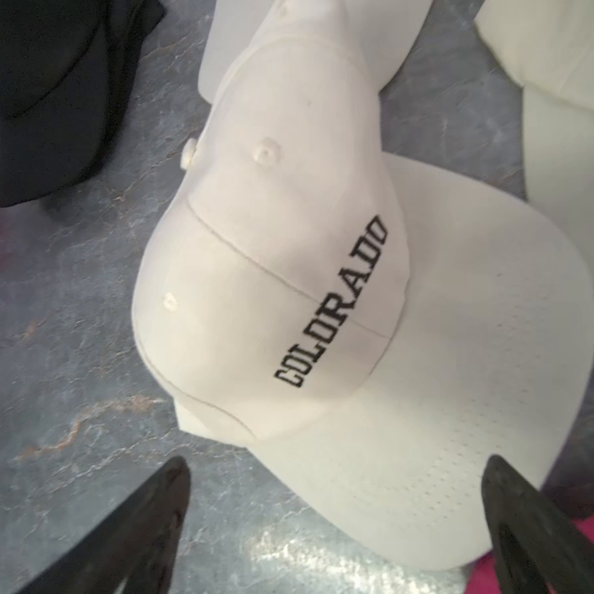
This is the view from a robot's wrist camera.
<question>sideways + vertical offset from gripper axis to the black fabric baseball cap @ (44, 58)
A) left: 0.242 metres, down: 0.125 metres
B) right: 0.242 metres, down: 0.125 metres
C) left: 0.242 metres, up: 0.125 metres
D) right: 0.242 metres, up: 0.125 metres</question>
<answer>C</answer>
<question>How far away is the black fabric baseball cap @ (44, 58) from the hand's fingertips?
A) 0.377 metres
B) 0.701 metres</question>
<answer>A</answer>
